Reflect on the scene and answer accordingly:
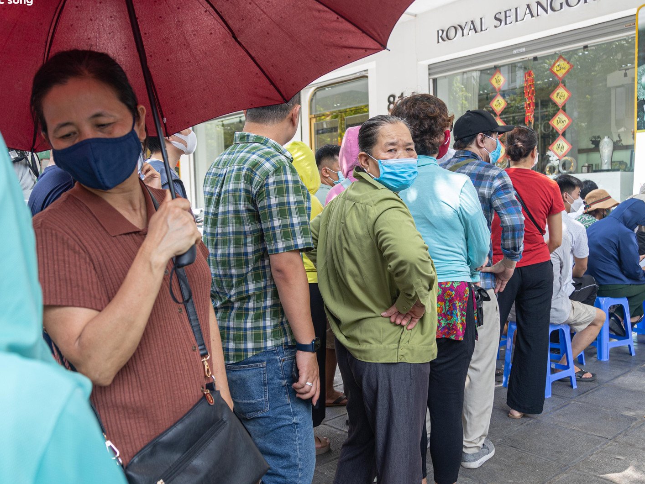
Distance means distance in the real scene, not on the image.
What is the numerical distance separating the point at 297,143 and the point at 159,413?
10.6ft

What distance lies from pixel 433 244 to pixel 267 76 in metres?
1.33

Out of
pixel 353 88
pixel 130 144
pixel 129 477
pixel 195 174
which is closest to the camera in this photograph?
pixel 129 477

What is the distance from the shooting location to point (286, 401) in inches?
90.2

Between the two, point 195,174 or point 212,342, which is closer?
point 212,342

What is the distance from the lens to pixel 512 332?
16.4 ft

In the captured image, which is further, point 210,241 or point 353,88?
point 353,88

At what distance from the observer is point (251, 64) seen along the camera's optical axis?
6.74 feet

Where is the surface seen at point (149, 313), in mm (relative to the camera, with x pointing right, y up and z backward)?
(-399, -164, -1321)

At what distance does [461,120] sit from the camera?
380 centimetres

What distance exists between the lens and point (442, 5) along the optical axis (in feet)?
35.3

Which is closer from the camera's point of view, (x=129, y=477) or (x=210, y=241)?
(x=129, y=477)

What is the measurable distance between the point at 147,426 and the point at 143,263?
39 centimetres

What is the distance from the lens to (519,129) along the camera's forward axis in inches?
169

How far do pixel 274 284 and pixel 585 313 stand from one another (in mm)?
3826

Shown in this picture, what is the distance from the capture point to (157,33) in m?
1.91

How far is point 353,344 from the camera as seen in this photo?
8.34ft

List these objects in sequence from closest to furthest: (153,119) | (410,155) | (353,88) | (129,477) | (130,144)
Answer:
(129,477) < (130,144) < (153,119) < (410,155) < (353,88)

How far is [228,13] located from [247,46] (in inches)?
5.1

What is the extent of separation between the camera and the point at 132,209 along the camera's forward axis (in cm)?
157

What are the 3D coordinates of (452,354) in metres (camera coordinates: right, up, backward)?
(0.66, -0.57, -2.90)

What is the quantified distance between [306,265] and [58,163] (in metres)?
2.50

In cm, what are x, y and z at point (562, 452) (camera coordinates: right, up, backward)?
(156, -136, -371)
